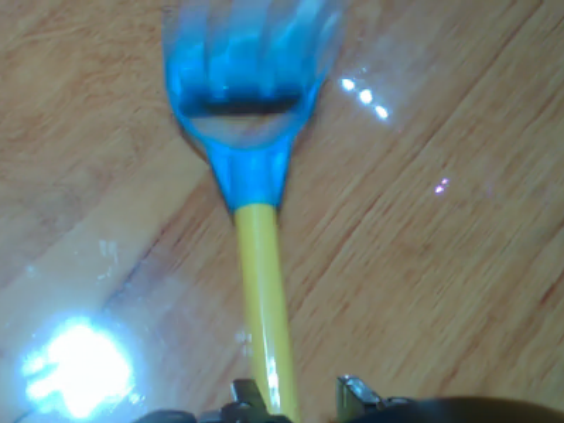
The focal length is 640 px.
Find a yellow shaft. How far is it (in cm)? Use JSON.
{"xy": [255, 217], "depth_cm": 31.2}
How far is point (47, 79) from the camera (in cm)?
34.2
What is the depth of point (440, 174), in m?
0.335
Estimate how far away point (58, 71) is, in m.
0.344
